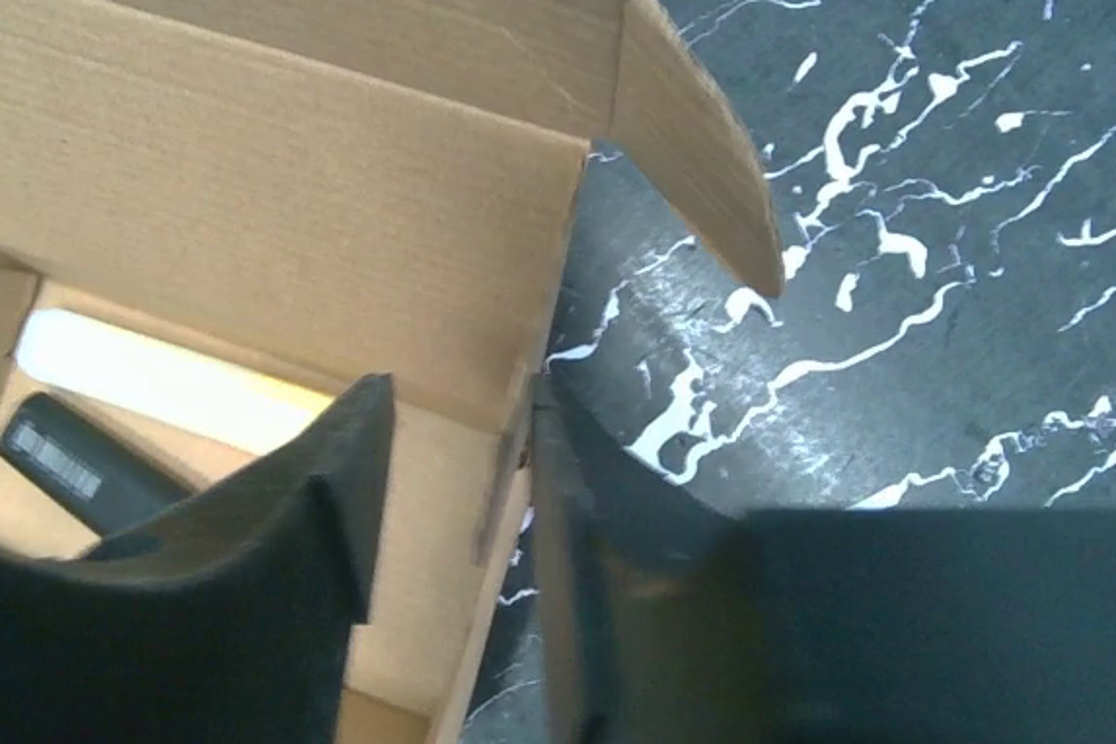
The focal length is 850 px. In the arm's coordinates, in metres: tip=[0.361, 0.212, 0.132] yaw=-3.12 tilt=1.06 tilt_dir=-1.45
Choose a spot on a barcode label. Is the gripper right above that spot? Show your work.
Barcode label: at (59, 464)
Where the gripper would land: (536, 412)
Offset right in the image ~ -0.139 m
Offset up in the image ~ -0.014 m
Image right, in the arm's axes = (cos(yaw), sin(yaw)) = (cos(-3.12), sin(-3.12)) = (-1.000, -0.022)
Image up, in the arm's axes = (-sin(yaw), cos(yaw)) = (0.022, -1.000)
Move = offset right * image right + offset up * image up = -0.139 * (-1.000, -0.022) + (-0.014) * (0.022, -1.000) = (0.139, 0.017) m
Target = tip + move = (0.361, 0.212) + (0.139, 0.017) = (0.500, 0.229) m
Distance to move = sqrt(0.139**2 + 0.017**2) = 0.140 m
Lined up (within 0.02 m)? 0.140 >= 0.02, so no
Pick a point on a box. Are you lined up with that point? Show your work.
Box: at (88, 41)
Where the gripper would land: (536, 412)
Offset right in the image ~ -0.072 m
Offset up in the image ~ 0.069 m
Image right, in the arm's axes = (cos(yaw), sin(yaw)) = (cos(-3.12), sin(-3.12)) = (-1.000, -0.022)
Image up, in the arm's axes = (-sin(yaw), cos(yaw)) = (0.022, -1.000)
Move = offset right * image right + offset up * image up = -0.072 * (-1.000, -0.022) + 0.069 * (0.022, -1.000) = (0.074, -0.067) m
Target = tip + move = (0.361, 0.212) + (0.074, -0.067) = (0.435, 0.145) m
Distance to move = sqrt(0.074**2 + (-0.067)**2) = 0.100 m
Lined up (within 0.02 m)? 0.100 >= 0.02, so no
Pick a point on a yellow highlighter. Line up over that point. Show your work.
Yellow highlighter: at (82, 357)
Where the gripper would land: (536, 412)
Offset right in the image ~ -0.137 m
Offset up in the image ~ 0.018 m
Image right, in the arm's axes = (cos(yaw), sin(yaw)) = (cos(-3.12), sin(-3.12)) = (-1.000, -0.022)
Image up, in the arm's axes = (-sin(yaw), cos(yaw)) = (0.022, -1.000)
Move = offset right * image right + offset up * image up = -0.137 * (-1.000, -0.022) + 0.018 * (0.022, -1.000) = (0.137, -0.015) m
Target = tip + move = (0.361, 0.212) + (0.137, -0.015) = (0.498, 0.197) m
Distance to move = sqrt(0.137**2 + (-0.015)**2) = 0.138 m
Lined up already (within 0.02 m)? 0.138 >= 0.02, so no
